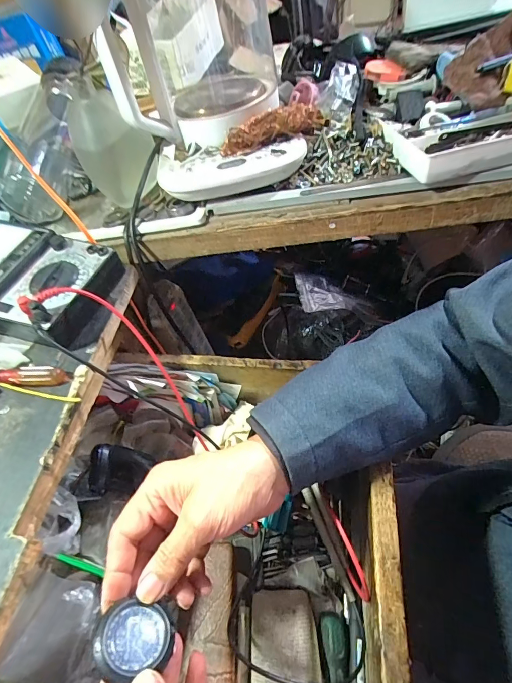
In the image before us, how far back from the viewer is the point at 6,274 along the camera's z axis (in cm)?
36.4

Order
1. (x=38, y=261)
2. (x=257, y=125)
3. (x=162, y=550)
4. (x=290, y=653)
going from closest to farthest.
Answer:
1. (x=162, y=550)
2. (x=290, y=653)
3. (x=38, y=261)
4. (x=257, y=125)

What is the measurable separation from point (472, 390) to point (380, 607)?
191 mm

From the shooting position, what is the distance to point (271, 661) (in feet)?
1.028

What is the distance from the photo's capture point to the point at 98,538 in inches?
15.50

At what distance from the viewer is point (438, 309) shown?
34.5cm

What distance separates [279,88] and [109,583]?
0.546 m

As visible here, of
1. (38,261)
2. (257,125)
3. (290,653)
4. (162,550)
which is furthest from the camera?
(257,125)

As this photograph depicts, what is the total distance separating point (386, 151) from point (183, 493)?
0.386 m

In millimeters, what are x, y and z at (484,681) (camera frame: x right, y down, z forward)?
(232, 346, 380)

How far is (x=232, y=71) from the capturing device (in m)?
0.514

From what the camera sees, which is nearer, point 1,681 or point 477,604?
point 1,681

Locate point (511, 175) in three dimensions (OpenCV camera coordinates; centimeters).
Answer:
(24.5, -15.9, 36.5)

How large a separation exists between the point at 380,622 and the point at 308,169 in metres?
0.421

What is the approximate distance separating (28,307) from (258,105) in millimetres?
326

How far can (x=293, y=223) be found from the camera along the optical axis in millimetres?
403

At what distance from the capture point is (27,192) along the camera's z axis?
0.452m

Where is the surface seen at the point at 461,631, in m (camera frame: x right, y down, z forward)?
(0.224, 0.317, 0.410)

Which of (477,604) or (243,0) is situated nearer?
(477,604)

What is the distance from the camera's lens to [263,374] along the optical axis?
1.399 feet

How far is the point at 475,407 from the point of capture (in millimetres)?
342

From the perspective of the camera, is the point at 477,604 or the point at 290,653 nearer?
the point at 290,653

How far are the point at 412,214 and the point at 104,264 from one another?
30.8 centimetres
